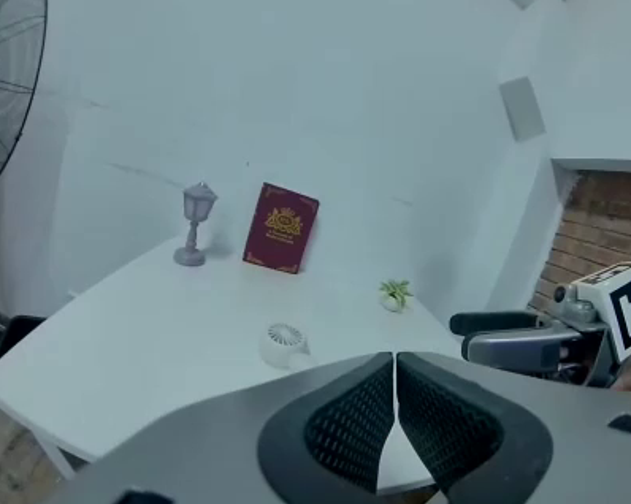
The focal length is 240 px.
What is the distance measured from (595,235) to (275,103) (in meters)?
1.082

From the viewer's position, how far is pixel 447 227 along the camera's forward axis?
2.375ft

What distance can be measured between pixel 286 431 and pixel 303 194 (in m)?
0.667

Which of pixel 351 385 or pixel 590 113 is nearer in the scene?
pixel 351 385

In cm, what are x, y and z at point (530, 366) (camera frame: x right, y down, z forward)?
(15.3, 9.3, 12.4)

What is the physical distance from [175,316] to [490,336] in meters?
0.446

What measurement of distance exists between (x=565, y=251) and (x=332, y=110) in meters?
0.916

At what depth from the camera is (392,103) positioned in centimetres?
61.6

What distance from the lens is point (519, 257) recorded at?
619mm

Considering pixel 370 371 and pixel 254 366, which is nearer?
pixel 370 371

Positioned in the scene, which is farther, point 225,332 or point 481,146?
point 481,146

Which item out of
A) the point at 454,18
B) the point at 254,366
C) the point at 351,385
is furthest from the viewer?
the point at 454,18

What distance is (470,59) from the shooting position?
22.14 inches

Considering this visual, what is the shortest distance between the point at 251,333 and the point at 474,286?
73.3 cm

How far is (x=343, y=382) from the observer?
0.249ft

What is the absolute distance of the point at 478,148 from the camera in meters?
0.649

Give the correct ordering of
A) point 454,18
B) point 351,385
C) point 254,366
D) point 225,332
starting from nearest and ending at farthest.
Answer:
point 351,385, point 254,366, point 225,332, point 454,18

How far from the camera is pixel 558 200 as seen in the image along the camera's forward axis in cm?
56.1

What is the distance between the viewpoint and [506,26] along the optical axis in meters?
0.506

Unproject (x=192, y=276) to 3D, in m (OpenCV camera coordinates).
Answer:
(-0.271, 0.054, 0.533)

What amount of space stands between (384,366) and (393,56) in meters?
0.829

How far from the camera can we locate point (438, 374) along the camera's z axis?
0.071m

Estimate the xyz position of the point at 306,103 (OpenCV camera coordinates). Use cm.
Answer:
(-4.3, -41.1, 61.7)
